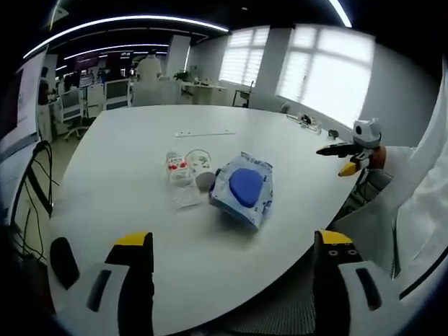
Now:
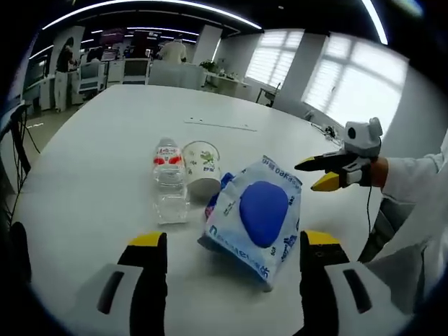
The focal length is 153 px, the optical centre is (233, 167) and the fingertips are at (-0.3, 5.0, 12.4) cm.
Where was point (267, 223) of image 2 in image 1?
[249, 193]
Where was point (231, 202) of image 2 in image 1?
[223, 182]
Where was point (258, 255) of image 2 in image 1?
[247, 212]
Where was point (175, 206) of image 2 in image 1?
[189, 194]
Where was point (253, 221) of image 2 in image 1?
[240, 193]
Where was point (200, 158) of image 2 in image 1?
[198, 161]
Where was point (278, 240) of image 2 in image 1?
[258, 203]
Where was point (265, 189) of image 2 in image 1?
[244, 173]
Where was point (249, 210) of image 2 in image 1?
[236, 187]
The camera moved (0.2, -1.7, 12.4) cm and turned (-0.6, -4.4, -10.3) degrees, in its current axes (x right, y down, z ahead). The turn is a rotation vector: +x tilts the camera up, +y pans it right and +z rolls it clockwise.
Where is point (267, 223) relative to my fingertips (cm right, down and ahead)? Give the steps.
Match in image 1: (249, 193)
Lens distortion: too large to triangulate
Depth by eye ≈ 19.0 cm
Right of the camera ≈ 4.5 cm
Down from the camera ≈ 7.4 cm
From the fingertips = (right, down, depth) - fingertips = (4.5, 7.4, 19.0) - (-0.3, 5.0, 12.4) = (4.8, 2.4, 6.6) cm
If I closed now, would that point be between the fingertips? no
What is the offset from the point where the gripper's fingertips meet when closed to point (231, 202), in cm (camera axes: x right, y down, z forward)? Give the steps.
Match in image 1: (223, 182)
Lens distortion: too large to triangulate
Depth by eye ≈ 18.6 cm
Right of the camera = (x - centre x) * depth / focal length = (231 - 233) * 18.6 / 153 = -0.2 cm
Down from the camera = (y - centre y) * depth / focal length = (202 - 167) * 18.6 / 153 = 4.3 cm
From the fingertips = (right, down, depth) - fingertips = (-0.2, 4.3, 18.6) - (-0.3, 5.0, 12.4) = (0.1, -0.7, 6.2) cm
If I closed now, would that point be between the fingertips? no
